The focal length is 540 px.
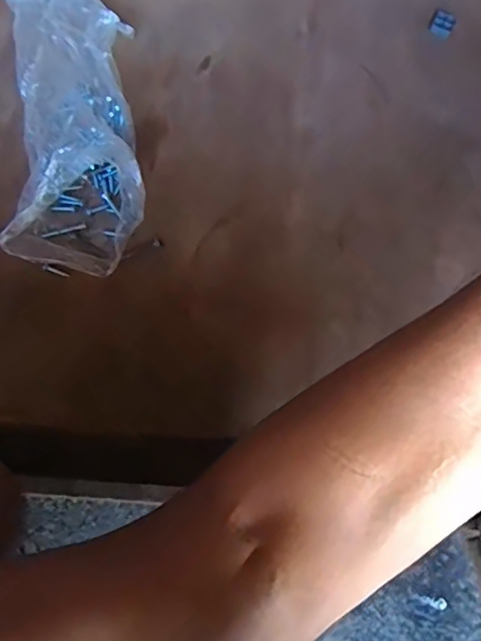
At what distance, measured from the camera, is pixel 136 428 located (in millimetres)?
337

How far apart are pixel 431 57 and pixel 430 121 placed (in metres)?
0.070

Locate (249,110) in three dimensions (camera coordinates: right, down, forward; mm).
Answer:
(7, -168, 417)

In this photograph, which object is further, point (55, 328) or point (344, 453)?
point (55, 328)

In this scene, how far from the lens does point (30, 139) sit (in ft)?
1.266

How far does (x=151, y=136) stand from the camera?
410 millimetres

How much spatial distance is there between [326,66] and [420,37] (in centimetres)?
9.9

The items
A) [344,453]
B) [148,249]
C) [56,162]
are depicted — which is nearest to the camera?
[344,453]

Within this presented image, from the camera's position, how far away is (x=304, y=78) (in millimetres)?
434

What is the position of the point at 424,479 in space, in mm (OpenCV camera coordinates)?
(76, 65, 226)

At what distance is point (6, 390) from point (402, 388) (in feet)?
0.783

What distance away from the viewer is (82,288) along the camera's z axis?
361mm

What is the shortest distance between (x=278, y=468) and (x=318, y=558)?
0.125 feet

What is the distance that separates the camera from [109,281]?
36.3cm

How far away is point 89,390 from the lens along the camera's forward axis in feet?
1.115

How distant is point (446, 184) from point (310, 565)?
0.303 meters

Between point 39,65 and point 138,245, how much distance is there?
163 millimetres

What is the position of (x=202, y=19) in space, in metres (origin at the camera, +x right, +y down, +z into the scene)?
(-0.035, -0.276, 0.473)

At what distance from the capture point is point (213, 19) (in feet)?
1.543

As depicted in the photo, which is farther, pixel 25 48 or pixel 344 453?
pixel 25 48

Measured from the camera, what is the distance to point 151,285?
36.2 centimetres

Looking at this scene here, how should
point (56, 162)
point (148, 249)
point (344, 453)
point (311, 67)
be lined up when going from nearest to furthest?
point (344, 453) → point (56, 162) → point (148, 249) → point (311, 67)
